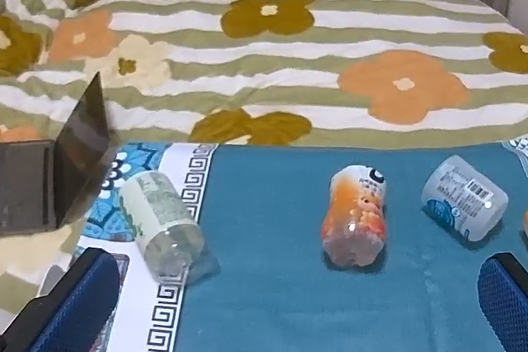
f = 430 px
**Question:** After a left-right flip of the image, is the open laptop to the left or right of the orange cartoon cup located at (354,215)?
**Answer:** right

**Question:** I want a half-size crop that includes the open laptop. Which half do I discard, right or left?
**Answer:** right

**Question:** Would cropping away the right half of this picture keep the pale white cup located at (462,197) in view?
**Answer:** no

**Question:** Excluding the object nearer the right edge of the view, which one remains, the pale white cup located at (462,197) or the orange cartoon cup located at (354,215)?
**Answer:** the orange cartoon cup

